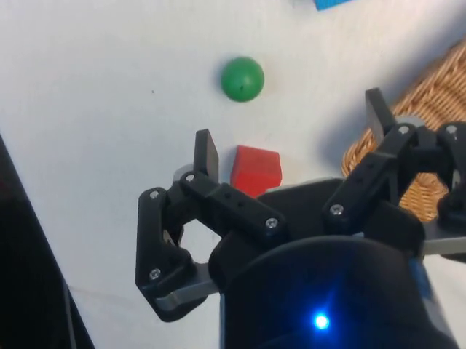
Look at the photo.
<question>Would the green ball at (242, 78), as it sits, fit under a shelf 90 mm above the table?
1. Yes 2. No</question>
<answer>1</answer>
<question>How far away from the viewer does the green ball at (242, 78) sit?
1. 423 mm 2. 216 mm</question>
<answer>1</answer>
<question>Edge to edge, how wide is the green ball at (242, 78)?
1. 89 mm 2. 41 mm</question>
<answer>2</answer>
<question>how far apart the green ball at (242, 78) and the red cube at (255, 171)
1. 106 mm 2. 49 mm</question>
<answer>1</answer>
